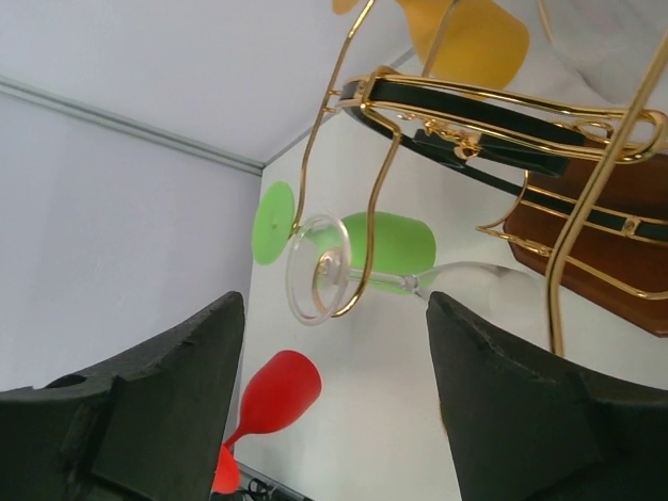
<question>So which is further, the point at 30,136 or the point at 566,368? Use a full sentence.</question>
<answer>Checking the point at 30,136 against the point at 566,368, the farther from the camera turns out to be the point at 30,136.</answer>
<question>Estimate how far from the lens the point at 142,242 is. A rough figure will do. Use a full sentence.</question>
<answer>The range from the camera to the point at 142,242 is 0.95 meters.</answer>
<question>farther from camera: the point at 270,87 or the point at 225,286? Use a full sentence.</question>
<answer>Checking the point at 270,87 against the point at 225,286, the farther from the camera turns out to be the point at 225,286.</answer>
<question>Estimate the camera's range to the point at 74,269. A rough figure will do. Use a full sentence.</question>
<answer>From the lens, the point at 74,269 is about 0.87 meters away.</answer>
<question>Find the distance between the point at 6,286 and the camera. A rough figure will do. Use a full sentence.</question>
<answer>The depth of the point at 6,286 is 0.80 meters.</answer>
